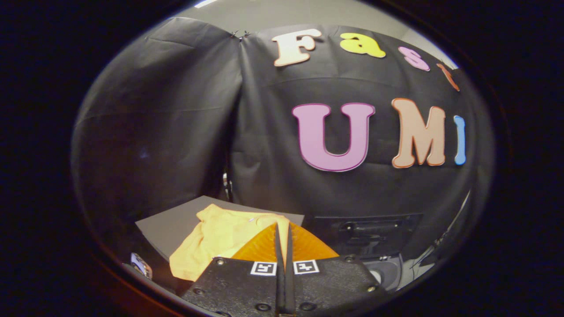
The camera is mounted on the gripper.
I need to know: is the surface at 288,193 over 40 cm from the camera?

yes

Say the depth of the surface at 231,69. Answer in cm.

about 49.8 cm

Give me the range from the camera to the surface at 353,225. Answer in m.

about 0.317 m

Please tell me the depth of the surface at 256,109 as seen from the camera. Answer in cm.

about 58.2 cm

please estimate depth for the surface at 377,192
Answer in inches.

about 18.9 in

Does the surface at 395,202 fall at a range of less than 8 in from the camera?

no

